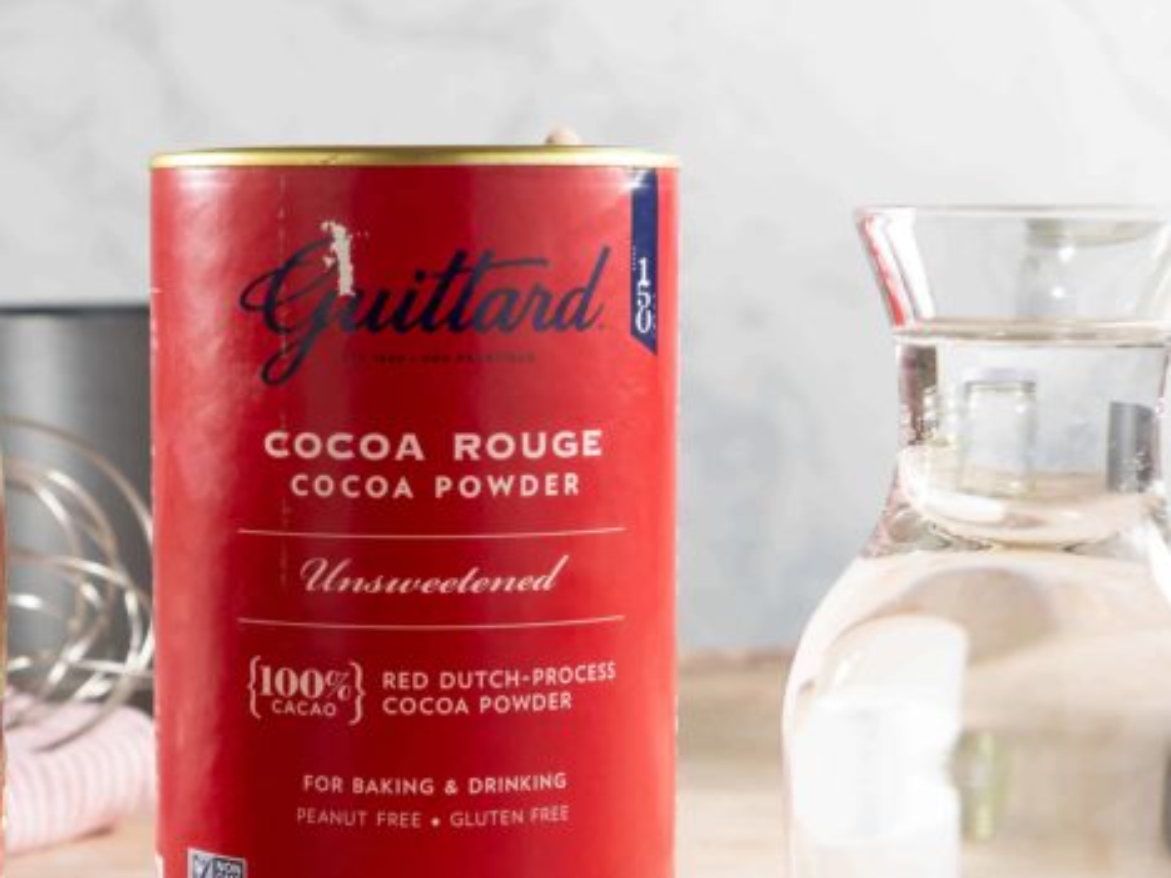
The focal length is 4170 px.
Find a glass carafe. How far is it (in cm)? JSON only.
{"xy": [1017, 704], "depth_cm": 55.3}
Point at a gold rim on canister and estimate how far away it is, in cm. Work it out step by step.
Pixel: (416, 161)
Endpoints: (151, 161), (676, 161)
Apparent size = 676 - 151 = 525 px
Actual size ≈ 7.2 cm
Depth = focal length * actual size / apparent size = 4170 * 7.2 / 525 = 57.2 cm
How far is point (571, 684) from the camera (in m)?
0.589
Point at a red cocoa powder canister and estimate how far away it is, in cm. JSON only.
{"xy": [414, 599], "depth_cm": 58.0}
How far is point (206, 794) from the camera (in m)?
0.599
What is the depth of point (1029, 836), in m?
0.555
